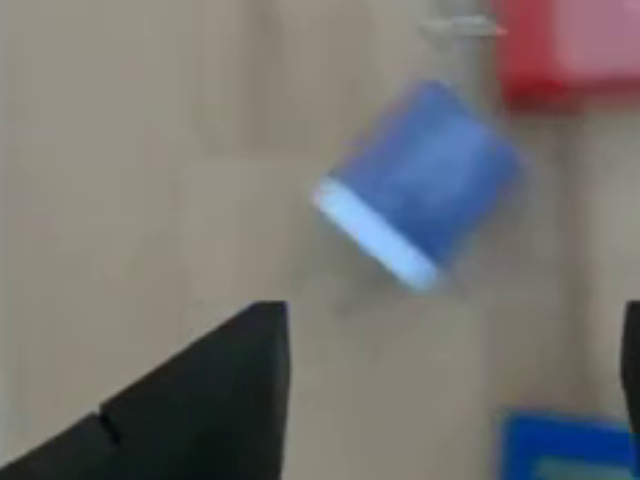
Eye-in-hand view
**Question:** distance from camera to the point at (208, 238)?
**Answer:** About 20.8 centimetres from the camera.

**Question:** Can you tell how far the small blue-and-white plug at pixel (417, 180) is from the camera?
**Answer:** Its depth is about 17.2 centimetres.

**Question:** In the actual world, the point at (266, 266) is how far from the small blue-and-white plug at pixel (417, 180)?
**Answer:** About 4.9 centimetres.

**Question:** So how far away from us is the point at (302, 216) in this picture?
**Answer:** Roughly 20.4 centimetres from the viewpoint.

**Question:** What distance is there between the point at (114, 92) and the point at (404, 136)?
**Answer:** Approximately 7.8 centimetres.

